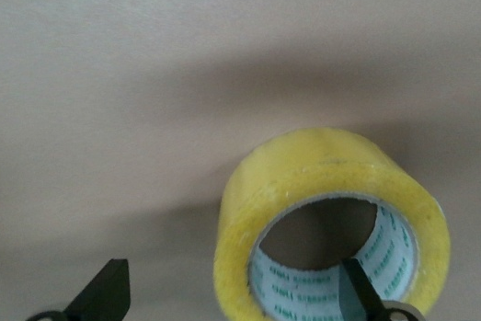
In the wrist camera image, the vertical offset of the tape at (280, 303) from the gripper's pointing line is 1.1 in down.
Horizontally, the tape at (280, 303) is offset from the gripper to the right.
In the gripper's forward direction, the gap from the tips to the tape at (280, 303) measures 0.6 in.
